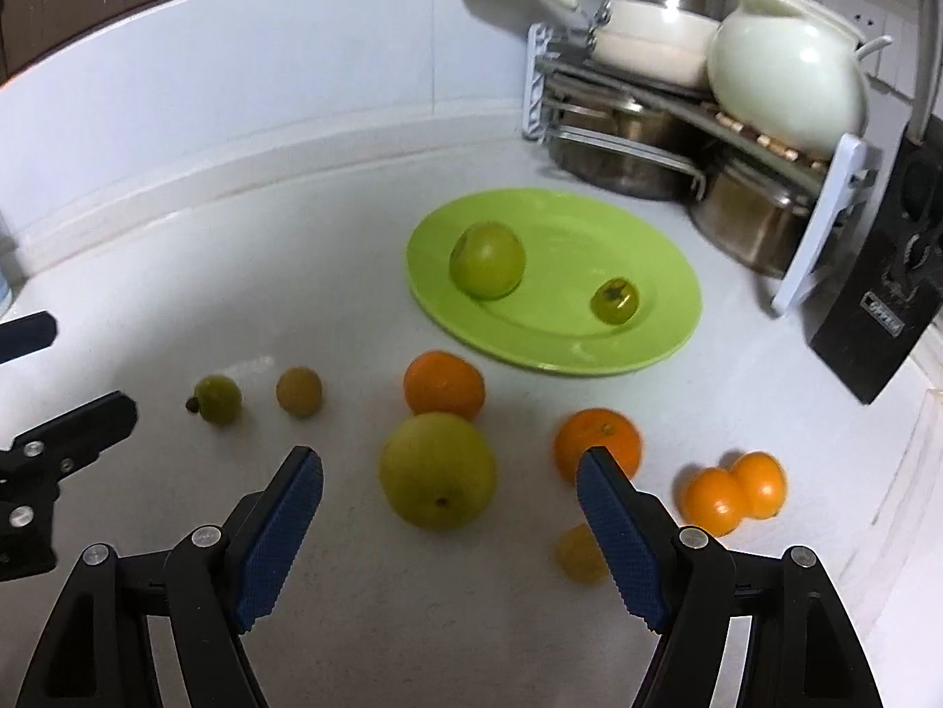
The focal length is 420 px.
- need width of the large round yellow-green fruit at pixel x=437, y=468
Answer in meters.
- 0.046 meters.
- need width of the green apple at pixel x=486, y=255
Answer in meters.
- 0.047 meters.
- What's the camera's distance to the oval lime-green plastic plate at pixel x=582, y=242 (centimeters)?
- 33.6 centimeters.
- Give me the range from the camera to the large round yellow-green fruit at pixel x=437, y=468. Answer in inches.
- 6.1 inches.
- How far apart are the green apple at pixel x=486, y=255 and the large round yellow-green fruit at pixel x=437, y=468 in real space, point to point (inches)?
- 5.6 inches.
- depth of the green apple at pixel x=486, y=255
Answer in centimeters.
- 25.4 centimeters.
